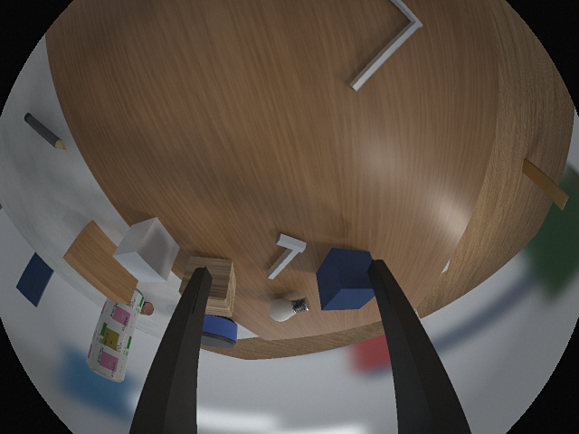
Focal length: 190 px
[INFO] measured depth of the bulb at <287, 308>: 0.168 m.
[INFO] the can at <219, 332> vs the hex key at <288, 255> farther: The can.
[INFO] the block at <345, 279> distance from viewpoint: 0.116 m.
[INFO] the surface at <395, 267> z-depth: 0.163 m.
